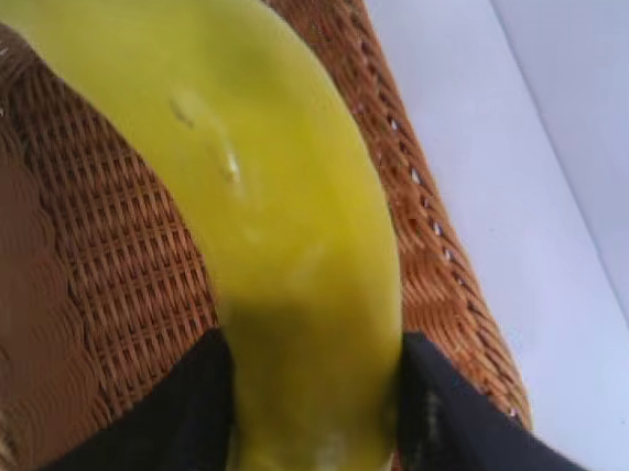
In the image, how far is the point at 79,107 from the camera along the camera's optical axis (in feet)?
0.819

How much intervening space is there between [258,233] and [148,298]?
168 mm

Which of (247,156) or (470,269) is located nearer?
(247,156)

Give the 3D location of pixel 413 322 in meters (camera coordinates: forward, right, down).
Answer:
(0.243, 0.042, 0.037)

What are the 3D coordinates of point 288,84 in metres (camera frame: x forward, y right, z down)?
(0.094, -0.004, -0.025)

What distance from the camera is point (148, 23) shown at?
0.295 feet

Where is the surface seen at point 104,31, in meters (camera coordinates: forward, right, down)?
(0.090, -0.034, -0.033)

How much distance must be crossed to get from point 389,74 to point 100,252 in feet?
0.475

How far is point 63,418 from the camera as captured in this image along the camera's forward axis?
0.221 metres

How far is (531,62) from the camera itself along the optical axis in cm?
35.9

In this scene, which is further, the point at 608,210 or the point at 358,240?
the point at 608,210

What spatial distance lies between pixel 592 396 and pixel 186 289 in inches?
10.15

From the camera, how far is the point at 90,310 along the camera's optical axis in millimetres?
241

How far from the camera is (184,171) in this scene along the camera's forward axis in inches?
3.79

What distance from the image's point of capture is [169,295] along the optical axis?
253 mm

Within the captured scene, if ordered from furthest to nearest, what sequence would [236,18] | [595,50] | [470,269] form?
1. [595,50]
2. [470,269]
3. [236,18]

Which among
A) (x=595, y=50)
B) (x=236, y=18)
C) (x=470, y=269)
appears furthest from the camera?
(x=595, y=50)

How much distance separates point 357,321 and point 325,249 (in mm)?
15

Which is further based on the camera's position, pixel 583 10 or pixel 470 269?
pixel 583 10

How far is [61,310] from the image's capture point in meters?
0.233

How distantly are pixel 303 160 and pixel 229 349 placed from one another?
0.039 meters

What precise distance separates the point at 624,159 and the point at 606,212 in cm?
3.9

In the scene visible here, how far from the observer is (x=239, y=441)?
4.34 inches
